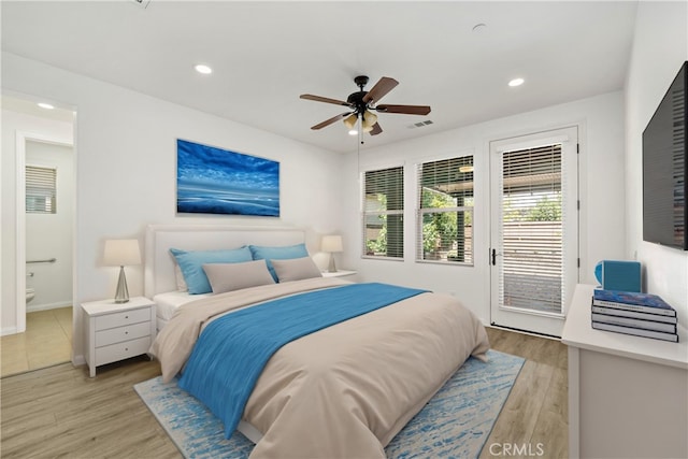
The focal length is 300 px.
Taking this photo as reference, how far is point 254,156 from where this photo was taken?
4133 millimetres

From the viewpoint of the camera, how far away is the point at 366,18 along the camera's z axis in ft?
6.61

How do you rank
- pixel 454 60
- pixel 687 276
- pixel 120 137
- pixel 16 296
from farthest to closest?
pixel 16 296
pixel 120 137
pixel 454 60
pixel 687 276

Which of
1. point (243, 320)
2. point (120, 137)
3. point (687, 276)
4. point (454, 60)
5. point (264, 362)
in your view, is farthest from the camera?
point (120, 137)

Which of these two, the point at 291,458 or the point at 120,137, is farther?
the point at 120,137

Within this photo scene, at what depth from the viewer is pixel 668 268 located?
1427 mm

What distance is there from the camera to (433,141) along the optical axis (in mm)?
4383

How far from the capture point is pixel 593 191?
10.4 ft

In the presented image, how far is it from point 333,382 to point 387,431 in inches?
19.9

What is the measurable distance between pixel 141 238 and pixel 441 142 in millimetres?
3942

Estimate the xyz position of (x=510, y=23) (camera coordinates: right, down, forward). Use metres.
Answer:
(1.14, -1.41, 2.06)

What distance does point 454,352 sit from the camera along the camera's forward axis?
237 centimetres

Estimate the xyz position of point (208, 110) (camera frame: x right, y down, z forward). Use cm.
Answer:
(-161, -142, 356)

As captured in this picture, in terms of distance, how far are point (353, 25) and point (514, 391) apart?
2946mm

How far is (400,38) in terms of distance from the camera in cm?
222

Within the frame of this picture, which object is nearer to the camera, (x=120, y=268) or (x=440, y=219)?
(x=120, y=268)

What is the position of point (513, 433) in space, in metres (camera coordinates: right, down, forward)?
(1.04, 1.26, 1.85)

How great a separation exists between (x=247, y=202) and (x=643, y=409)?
3.96 m

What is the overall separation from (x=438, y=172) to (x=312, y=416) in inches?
149

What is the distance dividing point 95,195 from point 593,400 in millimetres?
3874

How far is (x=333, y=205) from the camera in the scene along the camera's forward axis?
17.6ft

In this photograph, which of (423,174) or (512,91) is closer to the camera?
(512,91)

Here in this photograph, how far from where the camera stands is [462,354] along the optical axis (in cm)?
252
